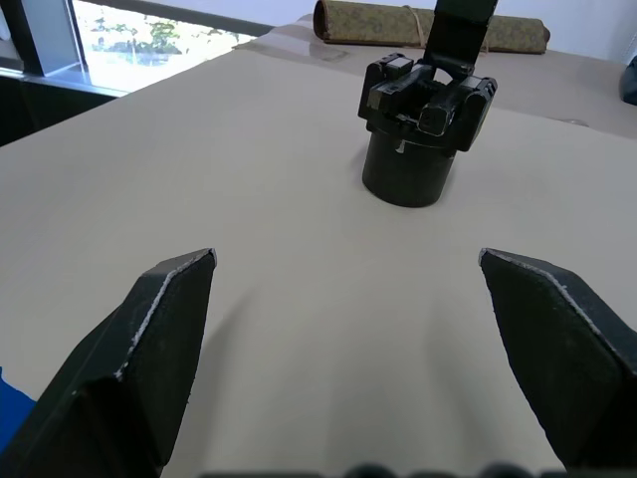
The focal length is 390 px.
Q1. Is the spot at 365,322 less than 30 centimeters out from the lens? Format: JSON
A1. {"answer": true}

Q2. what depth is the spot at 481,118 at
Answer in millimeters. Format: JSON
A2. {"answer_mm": 192}

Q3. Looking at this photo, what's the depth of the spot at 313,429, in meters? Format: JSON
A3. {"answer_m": 0.108}

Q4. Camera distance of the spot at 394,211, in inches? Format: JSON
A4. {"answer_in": 8.2}

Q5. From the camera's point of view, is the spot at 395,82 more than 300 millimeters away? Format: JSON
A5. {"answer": false}

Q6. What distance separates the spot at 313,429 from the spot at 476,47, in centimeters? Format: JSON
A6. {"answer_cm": 20.7}

